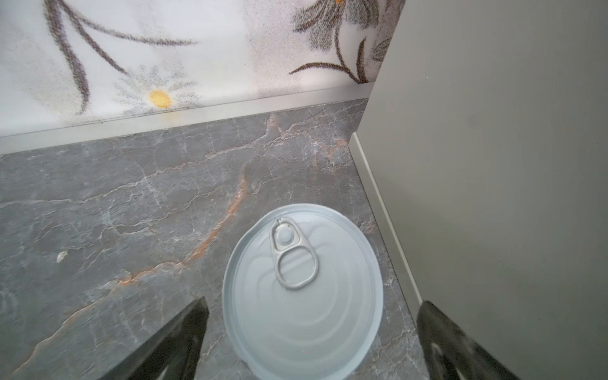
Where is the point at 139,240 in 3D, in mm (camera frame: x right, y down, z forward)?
(-131, 38, 161)

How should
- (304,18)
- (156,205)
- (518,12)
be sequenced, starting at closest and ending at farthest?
(518,12) < (156,205) < (304,18)

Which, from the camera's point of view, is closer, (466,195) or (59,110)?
(466,195)

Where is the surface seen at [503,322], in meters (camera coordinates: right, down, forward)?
(0.078, 0.052, 0.086)

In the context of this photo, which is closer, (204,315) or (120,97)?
(204,315)

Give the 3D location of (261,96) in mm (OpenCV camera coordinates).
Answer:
(-57, -99, 245)

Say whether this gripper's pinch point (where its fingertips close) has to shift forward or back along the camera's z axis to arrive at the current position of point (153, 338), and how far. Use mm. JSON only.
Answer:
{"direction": "back", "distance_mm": 23}

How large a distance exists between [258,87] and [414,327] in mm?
253

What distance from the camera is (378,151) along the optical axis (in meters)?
0.157

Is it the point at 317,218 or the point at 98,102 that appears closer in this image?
the point at 317,218

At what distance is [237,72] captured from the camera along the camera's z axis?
220 mm

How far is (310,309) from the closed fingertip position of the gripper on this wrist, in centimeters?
0.4

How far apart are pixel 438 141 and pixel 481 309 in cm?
7.4

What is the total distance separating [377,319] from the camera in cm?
9.6

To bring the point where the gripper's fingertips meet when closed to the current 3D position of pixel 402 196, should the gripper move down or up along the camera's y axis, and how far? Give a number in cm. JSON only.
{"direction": "up", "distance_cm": 4.6}

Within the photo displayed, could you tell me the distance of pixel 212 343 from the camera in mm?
139

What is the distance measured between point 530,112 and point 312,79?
216 mm

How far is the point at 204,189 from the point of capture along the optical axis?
0.179m

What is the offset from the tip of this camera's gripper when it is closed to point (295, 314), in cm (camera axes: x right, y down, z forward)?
(-0.6, 0.3, 0.2)

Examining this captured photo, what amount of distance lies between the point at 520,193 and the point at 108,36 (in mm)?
276

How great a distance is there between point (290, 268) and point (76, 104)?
265 mm

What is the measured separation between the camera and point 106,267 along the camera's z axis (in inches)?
6.01

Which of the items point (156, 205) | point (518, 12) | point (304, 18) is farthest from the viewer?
point (304, 18)

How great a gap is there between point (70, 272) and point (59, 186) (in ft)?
0.233

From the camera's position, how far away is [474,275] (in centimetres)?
9.6

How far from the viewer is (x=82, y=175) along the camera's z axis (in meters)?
0.178

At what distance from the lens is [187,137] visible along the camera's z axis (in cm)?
19.8
